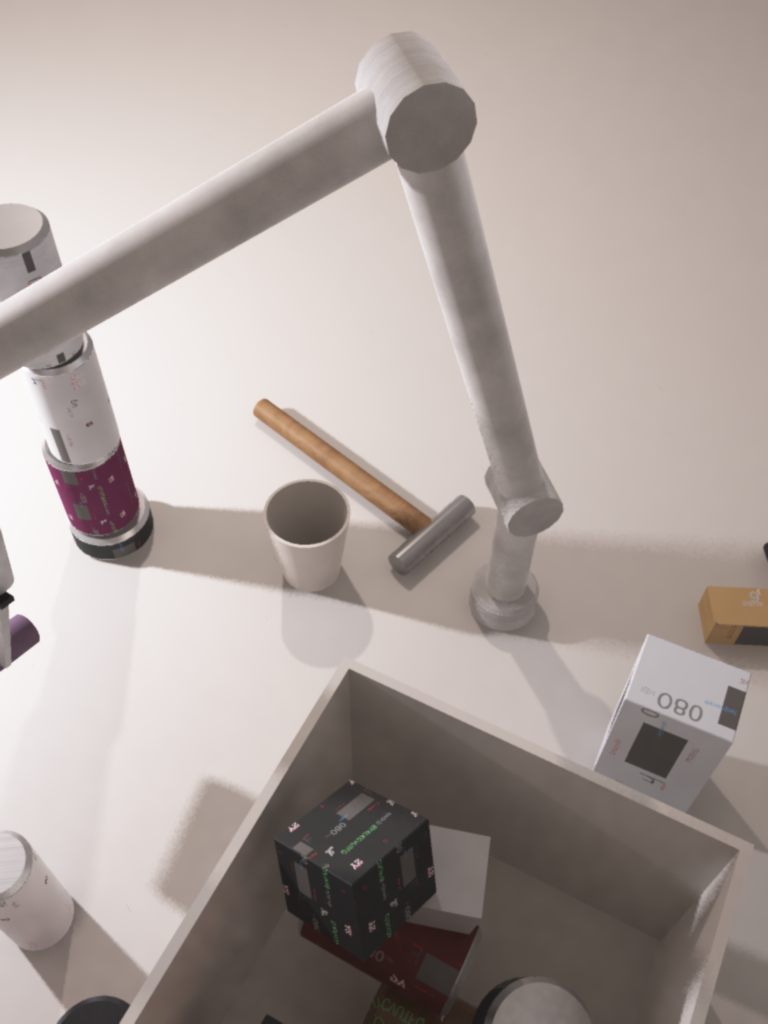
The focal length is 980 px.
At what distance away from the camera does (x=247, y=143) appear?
4.972 ft

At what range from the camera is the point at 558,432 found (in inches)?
45.26

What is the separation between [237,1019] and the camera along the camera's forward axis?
76.1 cm

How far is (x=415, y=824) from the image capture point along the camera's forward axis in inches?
24.43

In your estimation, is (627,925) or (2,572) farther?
(627,925)

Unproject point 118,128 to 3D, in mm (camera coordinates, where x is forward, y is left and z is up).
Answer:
(1538, 416, 601)

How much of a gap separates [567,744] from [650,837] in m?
0.234

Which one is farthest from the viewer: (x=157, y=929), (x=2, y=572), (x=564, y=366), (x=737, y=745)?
(x=564, y=366)

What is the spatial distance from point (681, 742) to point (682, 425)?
0.499 metres

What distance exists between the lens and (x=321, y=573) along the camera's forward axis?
97.8cm

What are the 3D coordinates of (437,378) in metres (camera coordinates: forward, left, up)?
(1.203, -0.066, 0.164)

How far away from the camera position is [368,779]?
2.779 feet

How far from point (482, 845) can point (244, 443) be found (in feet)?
1.976

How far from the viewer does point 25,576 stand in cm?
101.7

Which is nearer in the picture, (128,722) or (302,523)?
(128,722)

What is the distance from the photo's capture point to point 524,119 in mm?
1566

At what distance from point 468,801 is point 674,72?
1.382 metres
